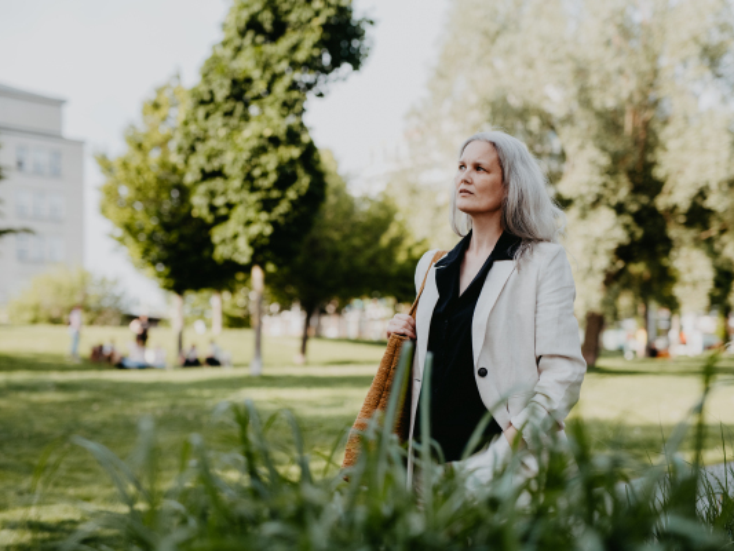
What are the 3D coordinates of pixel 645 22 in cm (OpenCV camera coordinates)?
(783, -711, 1817)

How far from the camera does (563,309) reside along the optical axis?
220 centimetres

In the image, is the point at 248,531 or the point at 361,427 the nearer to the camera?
the point at 248,531

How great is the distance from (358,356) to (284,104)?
1439 centimetres

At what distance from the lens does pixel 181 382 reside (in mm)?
14864

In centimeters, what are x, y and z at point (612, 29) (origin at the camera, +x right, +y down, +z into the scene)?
(677, -679, 1783)

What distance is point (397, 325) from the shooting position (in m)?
2.46

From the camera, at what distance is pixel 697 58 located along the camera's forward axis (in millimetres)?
17435

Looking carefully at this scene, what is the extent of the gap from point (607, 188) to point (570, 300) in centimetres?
1764

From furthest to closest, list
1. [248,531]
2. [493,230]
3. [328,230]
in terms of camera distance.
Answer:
[328,230] > [493,230] > [248,531]

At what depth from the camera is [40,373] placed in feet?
50.4

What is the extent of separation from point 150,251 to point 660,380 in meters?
16.0

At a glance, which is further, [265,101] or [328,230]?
[328,230]

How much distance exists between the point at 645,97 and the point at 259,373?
44.5ft

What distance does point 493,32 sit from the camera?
2041cm

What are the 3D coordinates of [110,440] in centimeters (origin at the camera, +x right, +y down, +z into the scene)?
(-305, 196, 761)

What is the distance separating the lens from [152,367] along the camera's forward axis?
66.3 ft

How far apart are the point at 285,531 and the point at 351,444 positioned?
125 cm

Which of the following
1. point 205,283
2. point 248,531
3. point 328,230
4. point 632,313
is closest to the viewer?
point 248,531

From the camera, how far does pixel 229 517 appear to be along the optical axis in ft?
3.84

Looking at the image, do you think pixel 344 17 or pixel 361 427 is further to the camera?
pixel 344 17

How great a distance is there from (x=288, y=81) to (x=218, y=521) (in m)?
15.9

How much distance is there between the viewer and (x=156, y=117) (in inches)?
857
